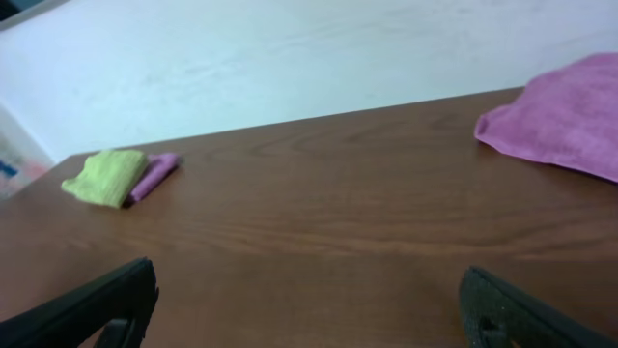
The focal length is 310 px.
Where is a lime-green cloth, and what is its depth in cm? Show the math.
Location: (106, 180)
Edges: (86, 201), (120, 151)
Size in the image = √((120 − 86)² + (201 − 151)²) = 60 px
True size ≈ 11.0 cm
Depth = focal length × true size / size in the image = 310 × 11.0 / 60 = 56.8 cm
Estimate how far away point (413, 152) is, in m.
0.46
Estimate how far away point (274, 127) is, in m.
0.67
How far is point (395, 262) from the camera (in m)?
0.32
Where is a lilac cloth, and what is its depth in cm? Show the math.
Location: (164, 162)
Edges: (130, 192), (170, 153)
Size in the image = √((170 − 130)² + (192 − 153)²) = 56 px
True size ≈ 11.3 cm
Depth = focal length × true size / size in the image = 310 × 11.3 / 56 = 62.6 cm
